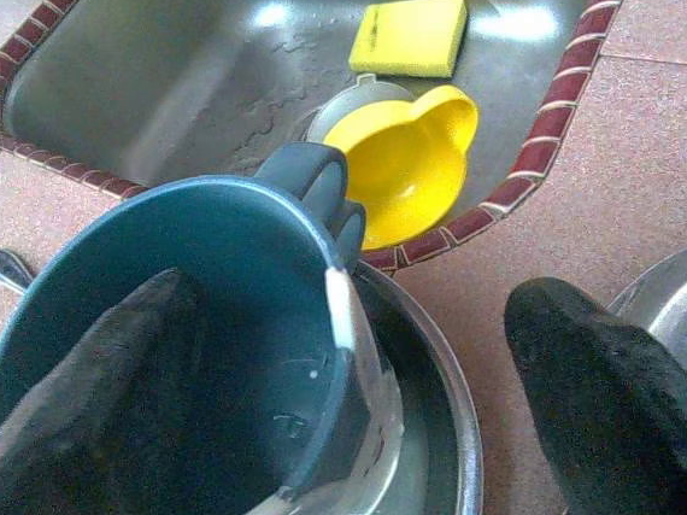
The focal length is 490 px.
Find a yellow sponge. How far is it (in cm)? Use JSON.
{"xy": [406, 37], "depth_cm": 42.4}
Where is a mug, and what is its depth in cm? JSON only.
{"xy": [297, 413], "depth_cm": 13.7}
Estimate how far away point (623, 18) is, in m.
0.211
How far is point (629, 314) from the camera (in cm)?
14.9
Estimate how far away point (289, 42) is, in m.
0.509
